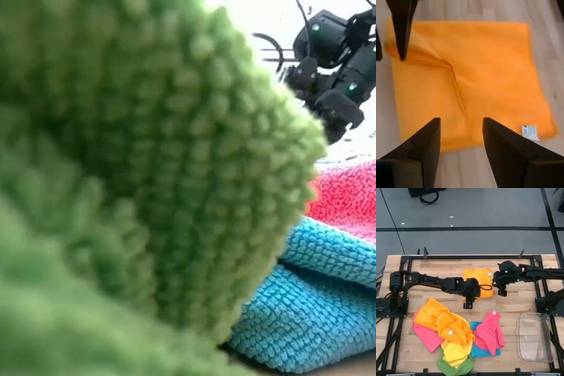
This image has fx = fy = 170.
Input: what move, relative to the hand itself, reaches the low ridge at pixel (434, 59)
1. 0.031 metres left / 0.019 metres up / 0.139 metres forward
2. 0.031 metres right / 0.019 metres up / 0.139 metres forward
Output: 1
